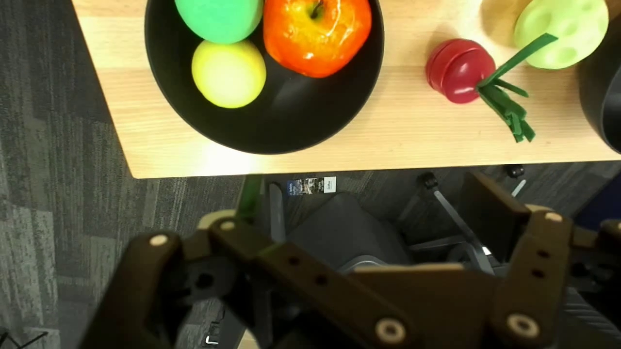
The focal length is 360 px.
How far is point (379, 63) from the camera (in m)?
0.265
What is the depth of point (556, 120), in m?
0.390
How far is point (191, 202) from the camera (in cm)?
146.5
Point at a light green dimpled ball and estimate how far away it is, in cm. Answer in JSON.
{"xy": [574, 20], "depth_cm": 27.7}
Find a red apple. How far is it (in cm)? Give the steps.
Location: (316, 29)
Opposite edges: (264, 38), (366, 38)
Apparent span = 366 - 264 = 102 px
Real span ≈ 6.8 cm
Distance = focal length * real span / apparent span = 360 * 6.8 / 102 = 24.0 cm
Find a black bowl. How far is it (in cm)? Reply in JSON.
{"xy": [304, 107], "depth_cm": 32.7}
